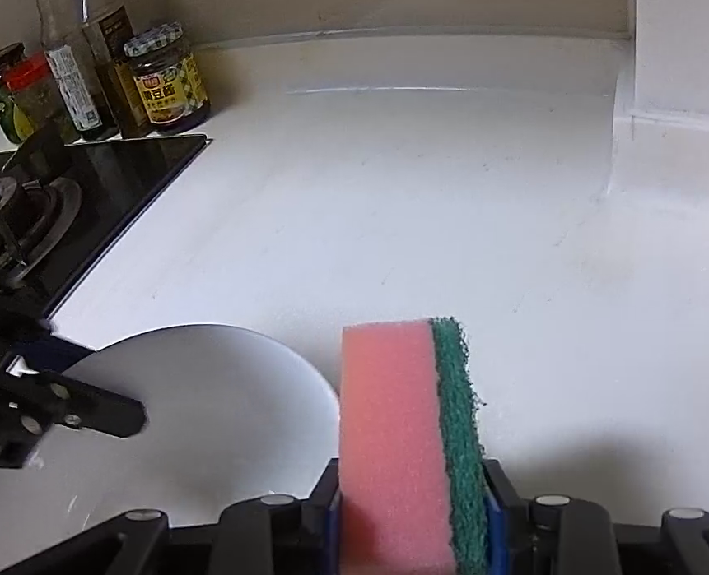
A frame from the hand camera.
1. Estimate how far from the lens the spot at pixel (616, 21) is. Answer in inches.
17.4 inches or so.
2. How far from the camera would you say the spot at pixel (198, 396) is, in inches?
9.3 inches.
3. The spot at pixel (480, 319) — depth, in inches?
About 12.6 inches from the camera.
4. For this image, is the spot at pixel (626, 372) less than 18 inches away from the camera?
Yes
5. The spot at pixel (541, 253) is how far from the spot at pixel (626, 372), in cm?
Roughly 9.9 centimetres in a straight line.
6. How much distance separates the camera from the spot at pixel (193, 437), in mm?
Roughly 246 millimetres from the viewpoint.
